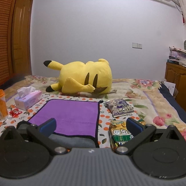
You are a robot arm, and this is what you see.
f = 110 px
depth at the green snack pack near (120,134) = 0.31 meters
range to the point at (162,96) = 0.72 meters
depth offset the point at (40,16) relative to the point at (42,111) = 1.03 meters
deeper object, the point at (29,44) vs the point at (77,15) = the point at (29,44)
